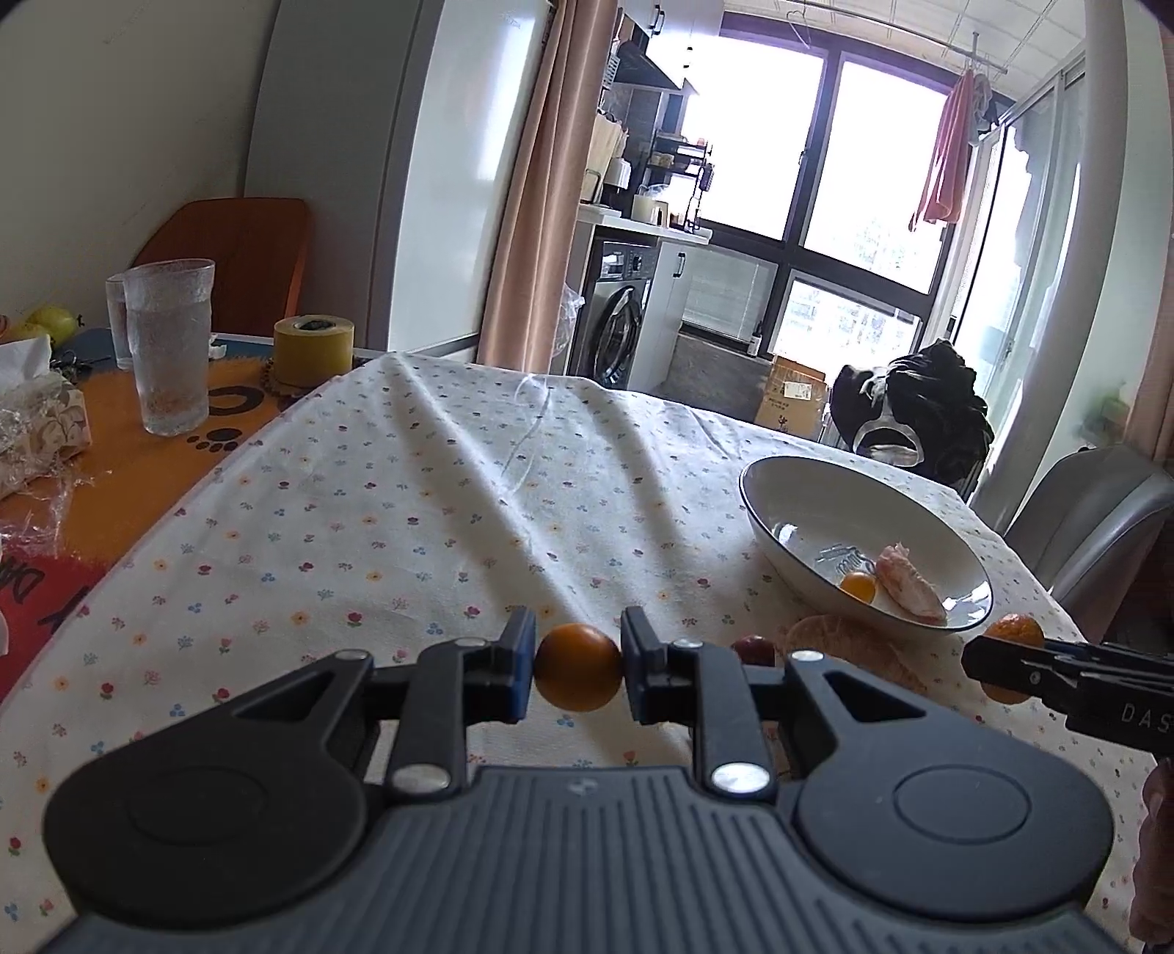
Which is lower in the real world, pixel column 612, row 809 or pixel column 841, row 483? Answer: pixel column 841, row 483
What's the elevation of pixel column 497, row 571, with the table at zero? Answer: 0cm
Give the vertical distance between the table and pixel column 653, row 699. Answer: 11cm
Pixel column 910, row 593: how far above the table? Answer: 2cm
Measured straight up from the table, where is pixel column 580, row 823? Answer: 13cm
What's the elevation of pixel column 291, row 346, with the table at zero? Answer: 3cm
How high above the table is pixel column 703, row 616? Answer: 0cm
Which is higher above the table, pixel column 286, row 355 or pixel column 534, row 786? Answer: pixel column 534, row 786
